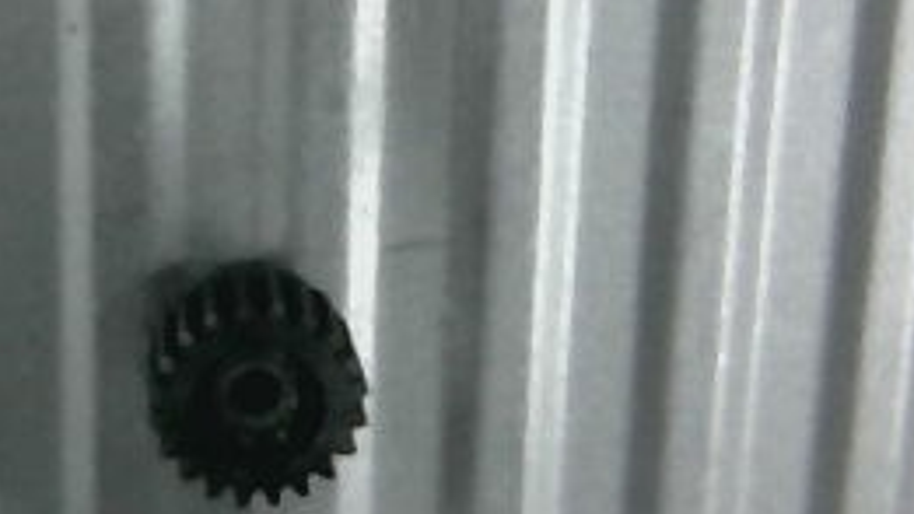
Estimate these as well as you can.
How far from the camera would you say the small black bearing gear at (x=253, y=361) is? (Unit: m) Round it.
0.16 meters or so.
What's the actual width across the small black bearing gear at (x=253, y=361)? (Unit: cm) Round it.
Something like 2 centimeters.
